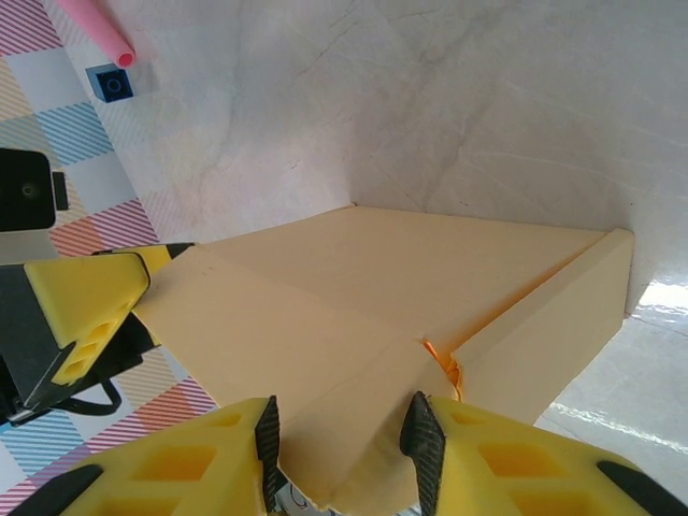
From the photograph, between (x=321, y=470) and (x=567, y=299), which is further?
(x=567, y=299)

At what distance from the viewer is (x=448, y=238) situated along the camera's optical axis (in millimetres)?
178

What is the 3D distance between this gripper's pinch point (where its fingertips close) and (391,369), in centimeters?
1.7

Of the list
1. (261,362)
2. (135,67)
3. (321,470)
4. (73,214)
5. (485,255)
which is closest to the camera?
(321,470)

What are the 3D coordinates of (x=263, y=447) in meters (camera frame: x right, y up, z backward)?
(-0.014, -0.035, -0.078)

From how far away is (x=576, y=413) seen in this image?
0.20m

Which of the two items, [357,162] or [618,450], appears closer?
[618,450]

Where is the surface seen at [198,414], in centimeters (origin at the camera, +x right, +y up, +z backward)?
(-28.1, -30.9, -83.8)

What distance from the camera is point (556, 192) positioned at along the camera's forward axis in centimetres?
16.1

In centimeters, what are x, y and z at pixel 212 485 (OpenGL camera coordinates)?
(-1.7, -3.1, -5.7)

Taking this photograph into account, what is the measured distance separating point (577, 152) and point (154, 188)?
22.53 inches

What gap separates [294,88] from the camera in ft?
0.84

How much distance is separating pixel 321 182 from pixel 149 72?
265 millimetres

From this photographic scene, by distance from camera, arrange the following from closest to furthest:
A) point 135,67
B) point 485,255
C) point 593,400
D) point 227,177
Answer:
point 485,255
point 593,400
point 227,177
point 135,67

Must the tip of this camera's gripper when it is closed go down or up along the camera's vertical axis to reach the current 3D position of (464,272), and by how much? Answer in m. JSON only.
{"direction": "up", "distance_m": 0.031}

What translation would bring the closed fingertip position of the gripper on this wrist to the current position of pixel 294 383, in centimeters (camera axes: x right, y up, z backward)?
(-1.3, 0.3, -1.6)

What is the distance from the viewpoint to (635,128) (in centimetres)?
13.2

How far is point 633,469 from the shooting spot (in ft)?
0.20

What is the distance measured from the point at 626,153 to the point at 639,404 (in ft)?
0.35

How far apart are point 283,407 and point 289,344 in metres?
0.02

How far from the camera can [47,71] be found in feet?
2.20

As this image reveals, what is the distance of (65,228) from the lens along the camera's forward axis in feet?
2.27

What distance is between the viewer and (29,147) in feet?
2.17

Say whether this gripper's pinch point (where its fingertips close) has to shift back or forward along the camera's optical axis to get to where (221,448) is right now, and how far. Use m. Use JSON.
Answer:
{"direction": "back", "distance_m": 0.026}

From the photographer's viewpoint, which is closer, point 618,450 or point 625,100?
point 625,100

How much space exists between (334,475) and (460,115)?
0.15 meters

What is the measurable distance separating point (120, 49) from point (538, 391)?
0.47 m
